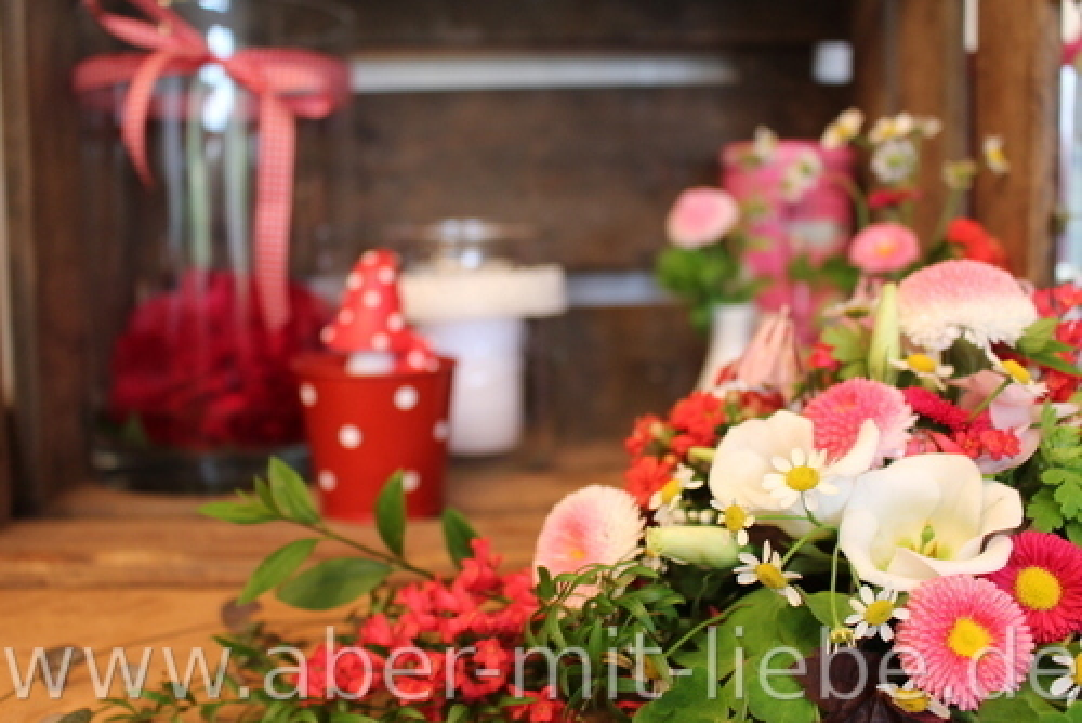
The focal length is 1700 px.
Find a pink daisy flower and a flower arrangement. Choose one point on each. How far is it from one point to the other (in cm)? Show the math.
Pink daisy flower: pixel (964, 641), depth ~ 55.8 cm
Flower arrangement: pixel (706, 252), depth ~ 91.1 cm
Offset in the image plane ~ 15.9 cm
Depth offset = 91.1 - 55.8 = 35.3 cm
Total distance = sqrt(offset in the image plane**2 + depth offset**2) = sqrt(15.9**2 + 35.3**2) = 38.7 cm
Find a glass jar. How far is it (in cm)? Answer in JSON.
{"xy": [485, 323], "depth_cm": 89.4}
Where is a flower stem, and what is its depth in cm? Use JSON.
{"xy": [368, 550], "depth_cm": 67.1}
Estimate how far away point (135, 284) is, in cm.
87.8
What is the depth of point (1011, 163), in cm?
77.2
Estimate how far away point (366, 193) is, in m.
0.98
